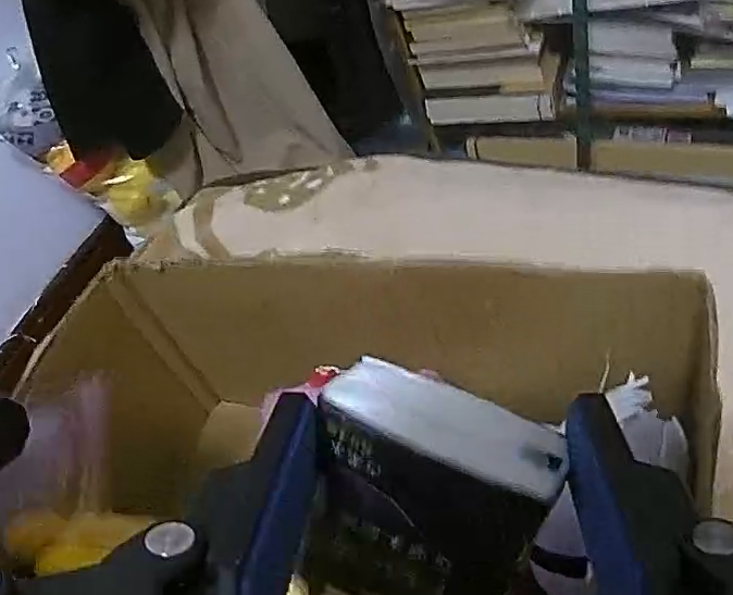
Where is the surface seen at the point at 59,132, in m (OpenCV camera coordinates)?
(-0.496, -0.251, 0.970)

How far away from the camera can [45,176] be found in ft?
3.67

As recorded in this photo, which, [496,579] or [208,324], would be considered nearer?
[496,579]

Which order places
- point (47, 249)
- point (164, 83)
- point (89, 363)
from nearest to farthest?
point (89, 363) < point (164, 83) < point (47, 249)

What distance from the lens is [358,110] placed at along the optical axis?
109.6 centimetres

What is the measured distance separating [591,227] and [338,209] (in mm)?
174

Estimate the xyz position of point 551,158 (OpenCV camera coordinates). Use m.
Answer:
(0.288, -0.216, 1.006)

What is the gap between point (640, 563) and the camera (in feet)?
0.24

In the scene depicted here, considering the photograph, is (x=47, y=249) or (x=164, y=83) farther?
(x=47, y=249)

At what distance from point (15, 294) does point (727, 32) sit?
1.25 metres

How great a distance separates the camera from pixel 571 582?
0.17 meters

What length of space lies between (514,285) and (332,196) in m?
0.28

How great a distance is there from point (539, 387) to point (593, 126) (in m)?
0.85

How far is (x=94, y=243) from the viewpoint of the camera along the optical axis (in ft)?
4.07

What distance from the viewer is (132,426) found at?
29.8cm

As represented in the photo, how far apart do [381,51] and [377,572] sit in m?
1.02

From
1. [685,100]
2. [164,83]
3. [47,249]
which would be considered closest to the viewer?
[685,100]

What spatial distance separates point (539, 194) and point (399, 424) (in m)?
0.32

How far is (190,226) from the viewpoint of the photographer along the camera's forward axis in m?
0.52

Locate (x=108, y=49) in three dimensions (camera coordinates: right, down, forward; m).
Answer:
(-0.377, -0.343, 0.865)

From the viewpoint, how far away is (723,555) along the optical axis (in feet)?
0.23

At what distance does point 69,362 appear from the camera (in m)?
0.26

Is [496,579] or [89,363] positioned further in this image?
[89,363]
